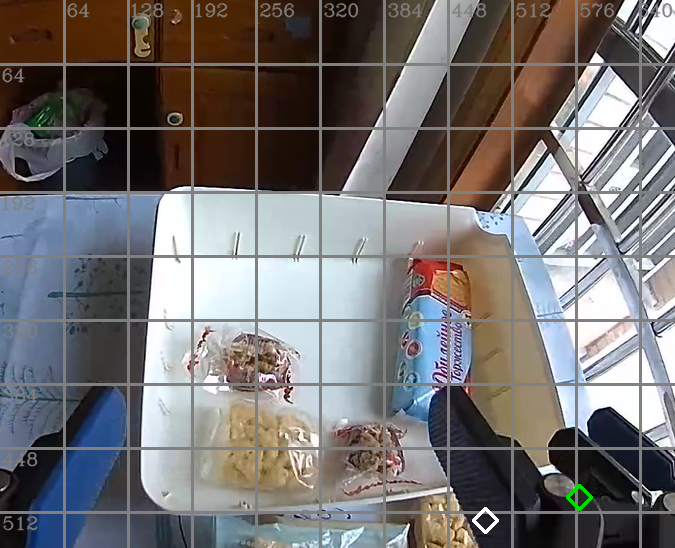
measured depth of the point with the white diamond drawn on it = 84 mm
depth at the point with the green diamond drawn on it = 74 mm
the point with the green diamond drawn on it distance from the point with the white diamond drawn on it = 21 mm
